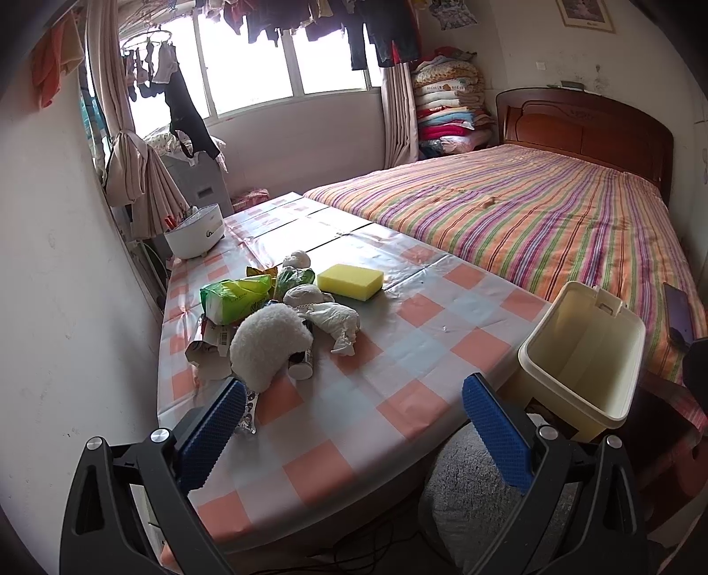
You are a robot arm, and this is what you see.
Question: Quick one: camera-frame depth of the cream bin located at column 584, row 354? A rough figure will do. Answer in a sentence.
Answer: Relative to the camera, the cream bin located at column 584, row 354 sits at a depth of 35 cm.

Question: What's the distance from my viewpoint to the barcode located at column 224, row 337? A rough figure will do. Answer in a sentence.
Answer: The distance from the camera to the barcode located at column 224, row 337 is 36 cm.

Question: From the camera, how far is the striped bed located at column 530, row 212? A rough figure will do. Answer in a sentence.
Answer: The striped bed located at column 530, row 212 is at a depth of 57 cm.

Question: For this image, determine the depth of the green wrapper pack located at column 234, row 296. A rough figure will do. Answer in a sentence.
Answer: In camera coordinates, the green wrapper pack located at column 234, row 296 has a depth of 34 cm.

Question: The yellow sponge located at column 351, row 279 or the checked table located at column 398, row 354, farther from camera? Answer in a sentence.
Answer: Of the yellow sponge located at column 351, row 279 and the checked table located at column 398, row 354, the one farther from the camera is the yellow sponge.

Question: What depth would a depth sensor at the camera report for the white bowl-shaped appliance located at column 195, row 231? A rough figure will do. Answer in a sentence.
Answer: From the lens, the white bowl-shaped appliance located at column 195, row 231 is about 68 cm away.

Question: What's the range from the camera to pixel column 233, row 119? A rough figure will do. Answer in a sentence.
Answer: Pixel column 233, row 119 lies at roughly 162 cm from the camera.

